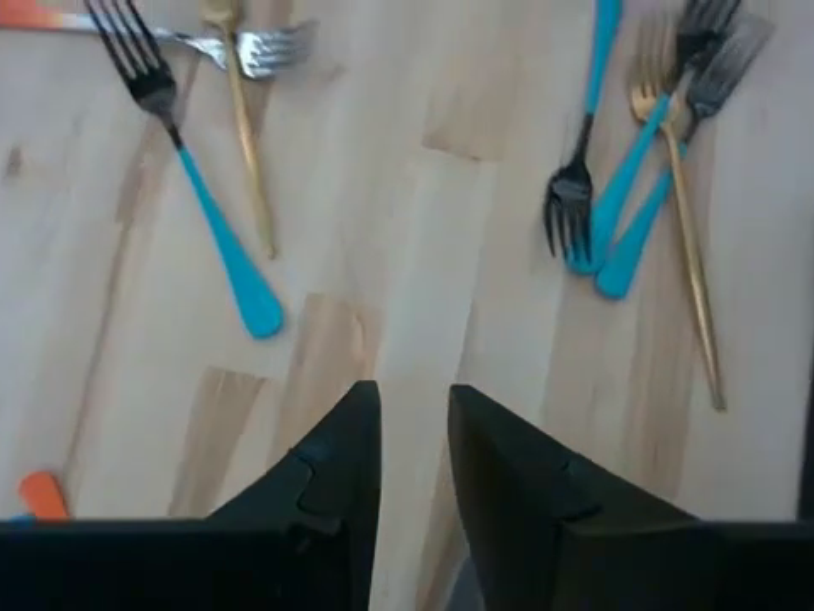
**need to line the fingers up with the teal-handled fork at pixel (144, 68), which way, left or right?**
Left

**Does the TCP fall short of the teal handle at pixel (256, 302) after 10 centimeters along its heading?**
Yes

**right shift needed to reach the teal handle at pixel (256, 302)?**
No

